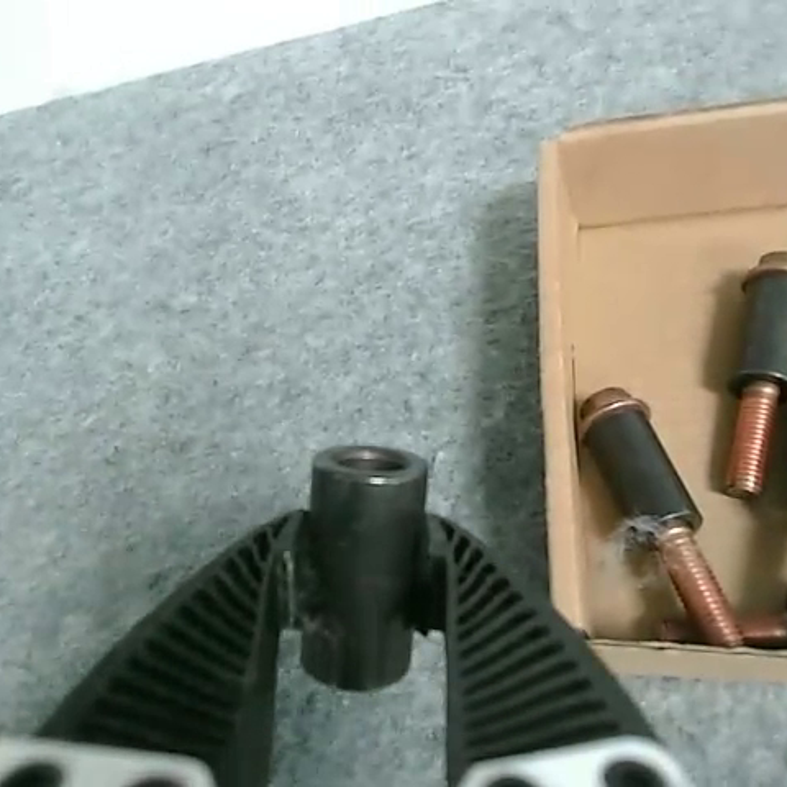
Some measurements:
Operator: How wide is the short black cylindrical metal sleeve at (368, 494) from the gripper's point of view in cm? Use a full sentence.
Robot: The true width of the short black cylindrical metal sleeve at (368, 494) is 2.3 centimetres.
Operator: Give the true size of the short black cylindrical metal sleeve at (368, 494) along its longest axis. (Unit: cm) Use a full sentence.
Robot: The longest measurement of the short black cylindrical metal sleeve at (368, 494) is around 4.1 centimetres.
Operator: Estimate how far from the lens the open brown cardboard box at (561, 377) is. (Unit: cm) Use a full sentence.
Robot: The open brown cardboard box at (561, 377) sits 18.3 centimetres from the camera.
